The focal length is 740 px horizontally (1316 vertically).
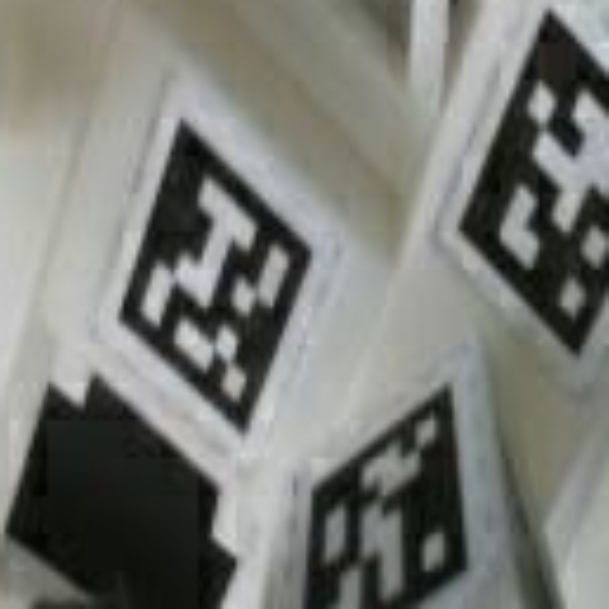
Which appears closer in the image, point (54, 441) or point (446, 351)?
point (446, 351)

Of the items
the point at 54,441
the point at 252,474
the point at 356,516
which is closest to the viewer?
the point at 356,516

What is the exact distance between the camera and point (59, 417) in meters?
0.235

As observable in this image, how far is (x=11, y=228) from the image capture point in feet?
0.355

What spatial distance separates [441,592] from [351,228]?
0.035 m

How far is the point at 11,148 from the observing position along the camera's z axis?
105 millimetres

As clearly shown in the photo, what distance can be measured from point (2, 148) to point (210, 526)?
14.2cm

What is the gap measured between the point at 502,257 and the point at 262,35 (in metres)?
0.039

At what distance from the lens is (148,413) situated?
4.52 inches

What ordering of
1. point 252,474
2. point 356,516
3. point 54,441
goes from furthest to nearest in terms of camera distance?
1. point 54,441
2. point 252,474
3. point 356,516

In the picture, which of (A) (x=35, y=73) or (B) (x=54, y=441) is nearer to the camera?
(A) (x=35, y=73)

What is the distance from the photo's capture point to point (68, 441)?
0.236 metres

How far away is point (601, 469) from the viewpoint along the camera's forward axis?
179 millimetres

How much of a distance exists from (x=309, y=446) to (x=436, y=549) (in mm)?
33

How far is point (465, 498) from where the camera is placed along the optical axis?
0.277 ft

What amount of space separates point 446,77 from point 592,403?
0.034 meters

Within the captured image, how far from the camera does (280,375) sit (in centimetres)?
11.1

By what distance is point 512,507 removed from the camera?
85 mm

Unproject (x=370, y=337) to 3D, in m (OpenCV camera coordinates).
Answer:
(0.009, 0.003, 0.107)

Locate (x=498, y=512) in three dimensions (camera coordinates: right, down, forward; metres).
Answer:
(0.021, 0.013, 0.080)

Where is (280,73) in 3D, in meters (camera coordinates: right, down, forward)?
(-0.003, -0.019, 0.107)
